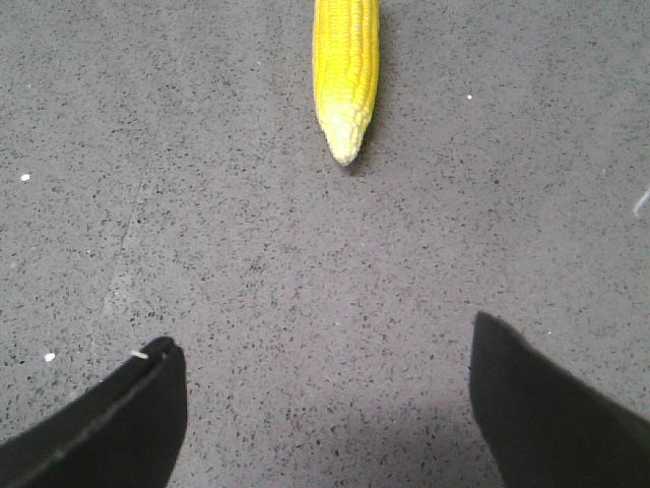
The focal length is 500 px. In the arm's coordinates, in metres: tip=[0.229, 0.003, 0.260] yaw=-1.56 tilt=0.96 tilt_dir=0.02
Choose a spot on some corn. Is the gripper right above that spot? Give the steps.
Corn: pixel (346, 24)
Where the gripper would land: (343, 478)
Error right in the picture: about 0.013 m
Error up in the picture: about 0.280 m
Picture right, in the arm's axes = (cos(yaw), sin(yaw)) = (cos(-1.56), sin(-1.56)) = (0.011, -1.000)
Picture up, in the arm's axes = (-sin(yaw), cos(yaw)) = (1.000, 0.011)
Move = error right * picture right + error up * picture up = 0.013 * (0.011, -1.000) + 0.280 * (1.000, 0.011) = (0.280, -0.010) m
Target = tip + move = (0.229, 0.003) + (0.280, -0.010) = (0.509, -0.007) m
Distance to move = sqrt(0.280^2 + (-0.010)^2) = 0.280 m
Lined up (within 0.02 m)? 0.280 >= 0.02, so no
